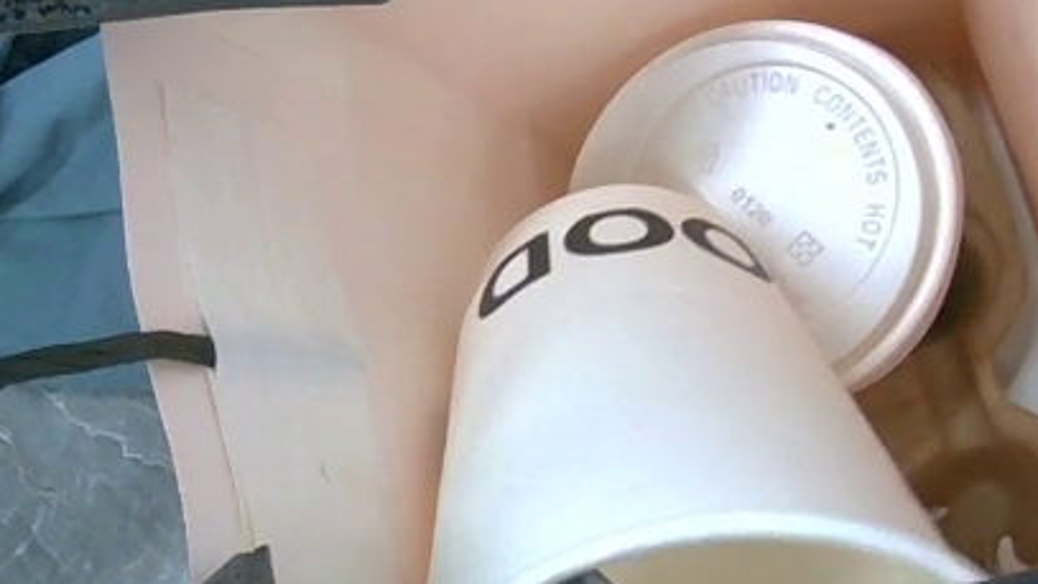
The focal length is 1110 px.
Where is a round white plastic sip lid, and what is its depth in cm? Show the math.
Position in the image: (779, 121)
Opposite edges: (652, 62), (951, 280)
Apparent size = √((951 − 652)² + (280 − 62)²) = 370 px
Physical size ≈ 8.2 cm
Distance = focal length × physical size / apparent size = 1110 × 8.2 / 370 = 24.6 cm
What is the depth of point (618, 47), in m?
0.271
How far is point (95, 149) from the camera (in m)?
0.408
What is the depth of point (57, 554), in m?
0.444
